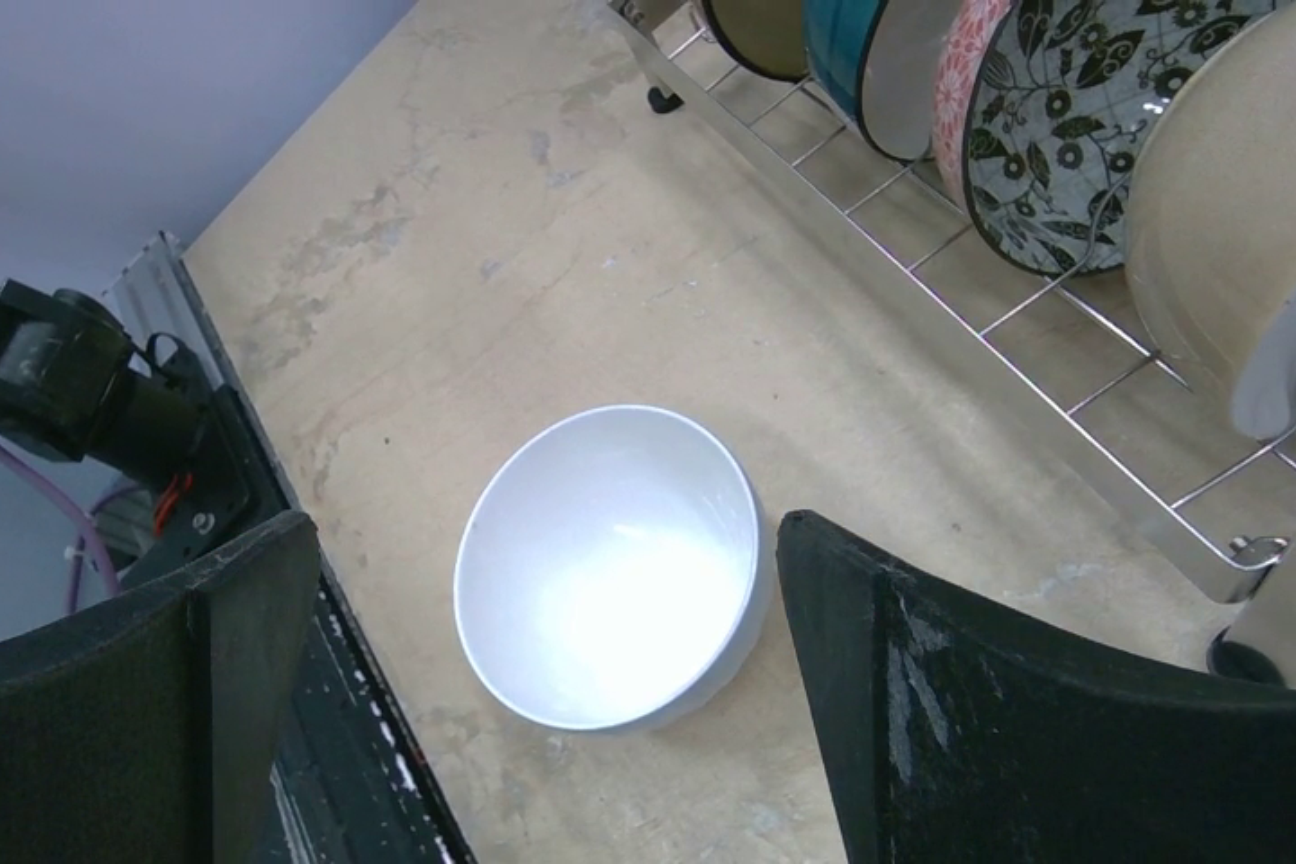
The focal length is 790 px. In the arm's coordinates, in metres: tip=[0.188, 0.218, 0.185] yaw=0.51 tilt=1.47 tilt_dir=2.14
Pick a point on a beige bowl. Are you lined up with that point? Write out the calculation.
Beige bowl: pixel (1217, 188)
Where the gripper would land, going straight down: (801, 710)
Offset right in the picture ≈ 0.135 m
Offset up in the picture ≈ 0.068 m
Picture right, in the arm's axes = (cos(yaw), sin(yaw)) = (cos(0.51), sin(0.51)) = (0.873, 0.488)
Picture up, in the arm's axes = (-sin(yaw), cos(yaw)) = (-0.488, 0.873)
Move = offset right * picture right + offset up * picture up = 0.135 * (0.873, 0.488) + 0.068 * (-0.488, 0.873) = (0.085, 0.125) m
Goal = tip + move = (0.188, 0.218) + (0.085, 0.125) = (0.273, 0.343) m
Distance to move = sqrt(0.085^2 + 0.125^2) = 0.151 m
Lined up (within 0.02 m)? 0.151 >= 0.02, so no
